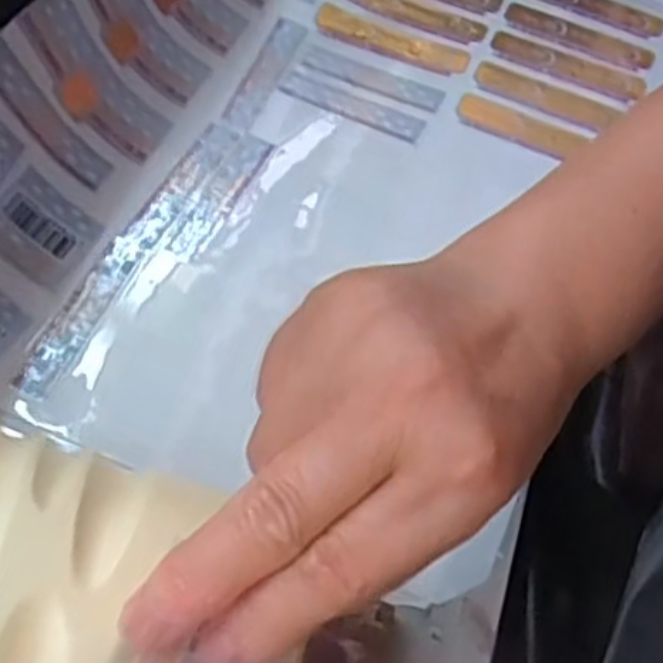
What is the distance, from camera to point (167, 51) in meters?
0.485

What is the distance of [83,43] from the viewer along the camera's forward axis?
0.446 metres

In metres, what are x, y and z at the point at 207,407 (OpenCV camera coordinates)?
(-0.052, 0.032, 0.406)

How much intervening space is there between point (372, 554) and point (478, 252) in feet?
0.349

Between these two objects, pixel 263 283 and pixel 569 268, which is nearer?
pixel 569 268

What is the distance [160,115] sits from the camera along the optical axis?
48.0 centimetres

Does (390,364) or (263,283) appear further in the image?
(263,283)

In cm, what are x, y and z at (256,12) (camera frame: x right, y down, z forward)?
(-4.2, -18.5, 52.0)

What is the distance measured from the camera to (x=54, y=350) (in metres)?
0.424

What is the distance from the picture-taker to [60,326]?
16.95 inches

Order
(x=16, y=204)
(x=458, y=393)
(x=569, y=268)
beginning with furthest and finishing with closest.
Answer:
1. (x=16, y=204)
2. (x=569, y=268)
3. (x=458, y=393)

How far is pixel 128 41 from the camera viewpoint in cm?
46.9

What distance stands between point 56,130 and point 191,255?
8.6 centimetres

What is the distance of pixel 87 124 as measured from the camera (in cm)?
45.5

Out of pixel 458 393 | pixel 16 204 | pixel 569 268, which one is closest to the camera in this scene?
pixel 458 393

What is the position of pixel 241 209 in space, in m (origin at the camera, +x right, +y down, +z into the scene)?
(-0.044, -0.062, 0.461)

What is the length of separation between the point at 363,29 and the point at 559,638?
34.6 cm

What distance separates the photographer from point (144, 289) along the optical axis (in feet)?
1.448

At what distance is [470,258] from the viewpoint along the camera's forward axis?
0.928 ft

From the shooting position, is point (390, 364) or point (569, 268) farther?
point (569, 268)

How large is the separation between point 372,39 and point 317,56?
0.035 metres

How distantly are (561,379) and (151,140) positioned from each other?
0.941ft

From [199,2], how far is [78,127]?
0.108m
